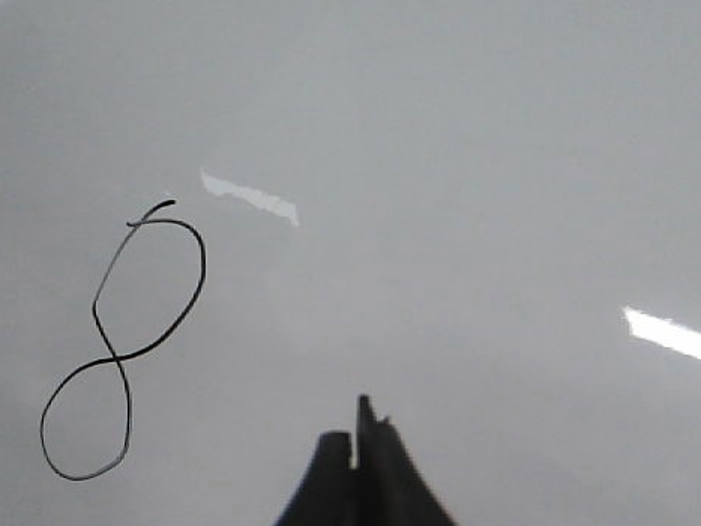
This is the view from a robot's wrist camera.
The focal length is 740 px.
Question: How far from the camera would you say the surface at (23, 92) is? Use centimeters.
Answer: 52.1

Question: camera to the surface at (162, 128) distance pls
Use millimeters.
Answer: 476

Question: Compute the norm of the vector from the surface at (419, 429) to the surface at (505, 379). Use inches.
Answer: 2.1

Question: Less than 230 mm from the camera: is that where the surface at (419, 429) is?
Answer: no

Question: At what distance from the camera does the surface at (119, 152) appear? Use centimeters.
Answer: 48.6

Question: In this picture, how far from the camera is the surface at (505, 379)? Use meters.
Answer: 0.374

